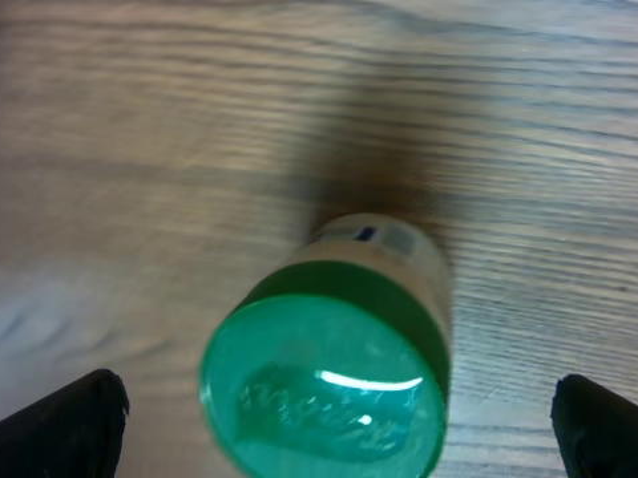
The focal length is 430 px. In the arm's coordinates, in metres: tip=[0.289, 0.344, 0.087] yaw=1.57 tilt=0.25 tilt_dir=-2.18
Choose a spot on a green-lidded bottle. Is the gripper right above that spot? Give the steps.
Green-lidded bottle: pixel (323, 380)
Spot straight below the gripper: (352, 380)
Gap right in the picture: about -0.007 m
Gap up in the picture: about -0.001 m
Picture right, in the arm's axes = (cos(yaw), sin(yaw)) = (cos(1.57), sin(1.57)) = (0.001, 1.000)
Picture up, in the arm's axes = (-sin(yaw), cos(yaw)) = (-1.000, 0.001)
Move = gap right * picture right + gap up * picture up = -0.007 * (0.001, 1.000) + (-0.001) * (-1.000, 0.001) = (0.001, -0.007) m
Target = tip + move = (0.289, 0.344) + (0.001, -0.007) = (0.290, 0.337) m
Length of the move = sqrt(0.001^2 + (-0.007)^2) = 0.007 m
Lined up (within 0.02 m)? 0.007 < 0.02, so yes
